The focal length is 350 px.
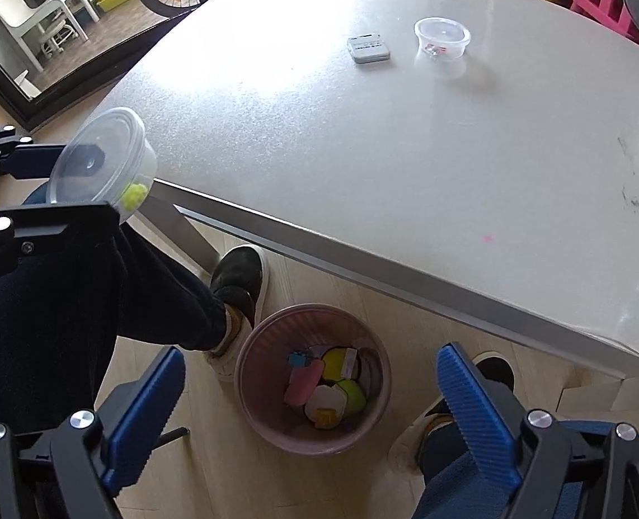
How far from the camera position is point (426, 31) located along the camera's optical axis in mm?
300

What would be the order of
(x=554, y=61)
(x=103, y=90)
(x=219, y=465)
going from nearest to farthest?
(x=554, y=61)
(x=219, y=465)
(x=103, y=90)

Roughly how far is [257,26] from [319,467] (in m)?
0.736

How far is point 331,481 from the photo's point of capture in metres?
0.554

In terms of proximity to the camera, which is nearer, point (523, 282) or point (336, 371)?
point (523, 282)

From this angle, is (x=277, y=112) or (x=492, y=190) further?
(x=277, y=112)

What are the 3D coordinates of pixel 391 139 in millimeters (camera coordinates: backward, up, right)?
(-268, 99, 60)

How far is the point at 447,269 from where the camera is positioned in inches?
8.64

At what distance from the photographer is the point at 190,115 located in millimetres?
321

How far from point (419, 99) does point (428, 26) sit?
116 mm

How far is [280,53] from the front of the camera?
1.119ft

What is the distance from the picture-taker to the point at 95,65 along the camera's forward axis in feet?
3.736

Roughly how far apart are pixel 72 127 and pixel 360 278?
1541 mm

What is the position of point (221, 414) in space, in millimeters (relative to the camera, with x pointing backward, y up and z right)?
(-632, -316, -198)

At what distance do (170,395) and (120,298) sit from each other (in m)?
0.232

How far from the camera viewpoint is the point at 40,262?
193mm

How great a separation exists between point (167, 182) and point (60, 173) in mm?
165

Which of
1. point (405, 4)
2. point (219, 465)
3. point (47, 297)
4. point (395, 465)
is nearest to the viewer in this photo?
point (47, 297)

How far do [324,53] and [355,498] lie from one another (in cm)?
70.8

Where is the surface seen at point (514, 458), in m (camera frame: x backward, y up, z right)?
(-0.062, -0.047, 0.047)

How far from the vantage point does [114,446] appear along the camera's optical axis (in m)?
0.063

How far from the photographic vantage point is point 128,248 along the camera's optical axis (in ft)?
1.014
